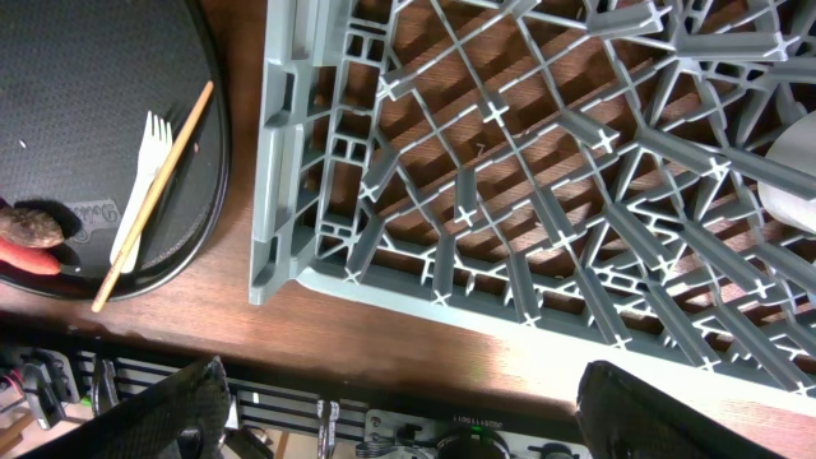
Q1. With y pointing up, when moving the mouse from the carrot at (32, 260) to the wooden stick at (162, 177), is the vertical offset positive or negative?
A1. Positive

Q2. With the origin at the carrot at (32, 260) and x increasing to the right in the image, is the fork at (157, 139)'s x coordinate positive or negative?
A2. Positive

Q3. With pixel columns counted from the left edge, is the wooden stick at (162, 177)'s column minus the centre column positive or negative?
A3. Negative

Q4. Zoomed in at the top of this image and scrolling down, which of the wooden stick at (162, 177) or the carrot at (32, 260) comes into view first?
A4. The wooden stick

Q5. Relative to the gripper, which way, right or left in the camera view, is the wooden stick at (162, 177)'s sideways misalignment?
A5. Left

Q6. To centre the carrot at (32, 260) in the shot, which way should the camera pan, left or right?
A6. Left

